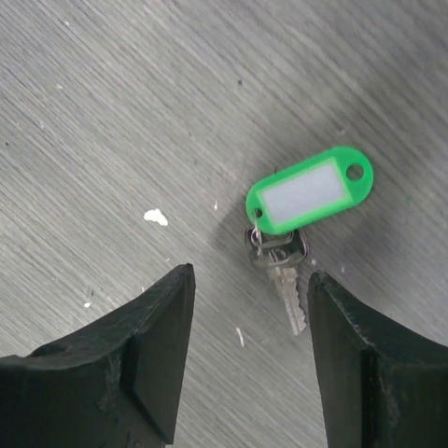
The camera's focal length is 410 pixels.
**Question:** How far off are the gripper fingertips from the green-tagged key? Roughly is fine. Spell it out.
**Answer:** forty-three millimetres

